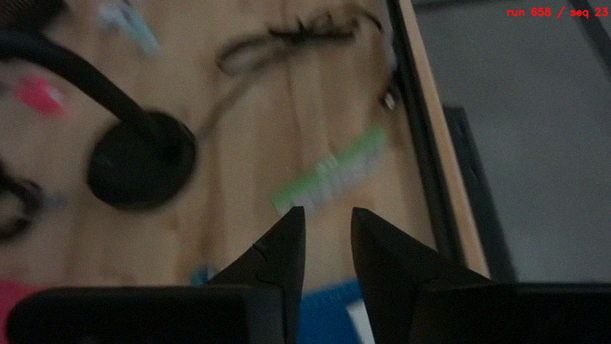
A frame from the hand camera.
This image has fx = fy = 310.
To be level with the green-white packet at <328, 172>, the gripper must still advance 14.9 centimeters.
